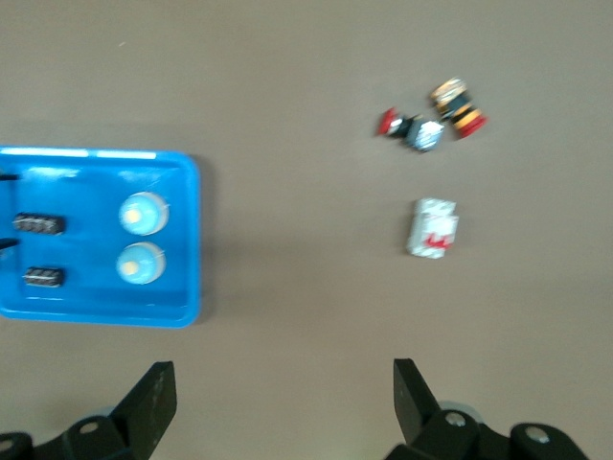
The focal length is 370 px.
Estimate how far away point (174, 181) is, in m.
0.554
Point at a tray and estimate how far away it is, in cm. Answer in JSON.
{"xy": [96, 316], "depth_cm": 56.4}
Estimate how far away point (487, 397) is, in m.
0.583
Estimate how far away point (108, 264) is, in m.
0.581
